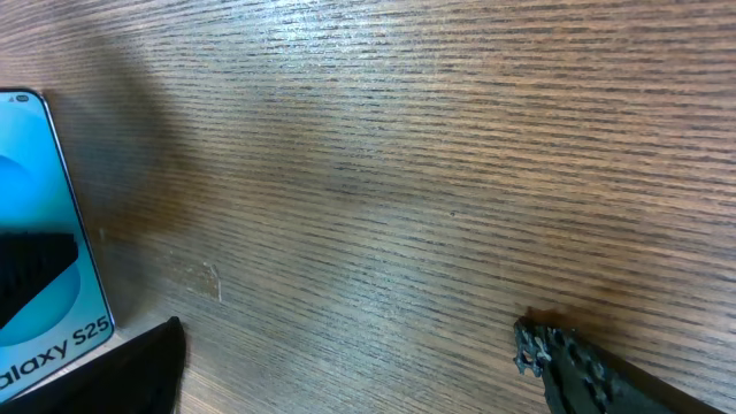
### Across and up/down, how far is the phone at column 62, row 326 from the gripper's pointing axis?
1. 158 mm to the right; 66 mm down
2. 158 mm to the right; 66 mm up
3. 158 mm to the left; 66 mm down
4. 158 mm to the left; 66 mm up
3

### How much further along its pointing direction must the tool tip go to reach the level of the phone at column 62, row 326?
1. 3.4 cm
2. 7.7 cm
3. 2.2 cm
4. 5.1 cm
2

